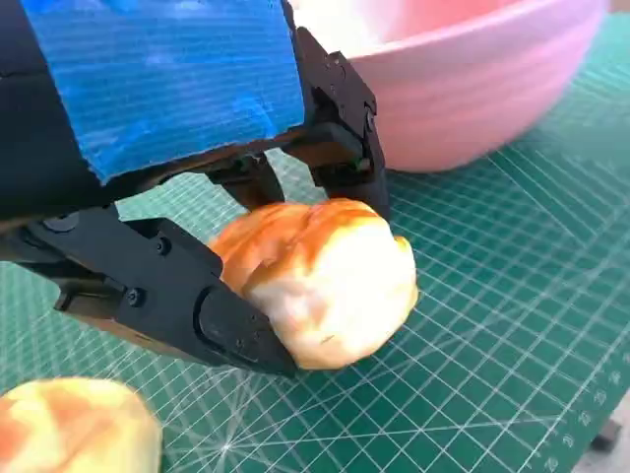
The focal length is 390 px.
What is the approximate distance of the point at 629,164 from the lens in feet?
0.68

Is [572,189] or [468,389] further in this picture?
[572,189]

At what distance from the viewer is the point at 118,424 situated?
0.464 feet

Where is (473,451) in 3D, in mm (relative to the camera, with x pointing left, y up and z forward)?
(-54, -72, 130)

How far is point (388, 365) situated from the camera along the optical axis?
0.533ft

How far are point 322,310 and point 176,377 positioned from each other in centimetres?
11.7

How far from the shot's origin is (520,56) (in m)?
0.15

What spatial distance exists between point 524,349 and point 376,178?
0.09 metres

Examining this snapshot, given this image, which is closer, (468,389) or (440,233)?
(468,389)

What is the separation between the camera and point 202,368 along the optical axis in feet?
0.62

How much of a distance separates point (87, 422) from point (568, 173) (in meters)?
0.26

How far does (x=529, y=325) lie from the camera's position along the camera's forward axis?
157 millimetres

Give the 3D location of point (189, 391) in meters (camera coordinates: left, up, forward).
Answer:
(0.059, -0.072, 0.182)

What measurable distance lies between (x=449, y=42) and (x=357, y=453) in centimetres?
15.8

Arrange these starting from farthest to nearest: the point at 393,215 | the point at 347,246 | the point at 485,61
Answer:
the point at 393,215
the point at 485,61
the point at 347,246

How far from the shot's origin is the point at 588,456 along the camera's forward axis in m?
0.12

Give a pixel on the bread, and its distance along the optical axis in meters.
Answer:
(321, 280), 0.109 meters

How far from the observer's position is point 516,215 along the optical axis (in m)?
0.20
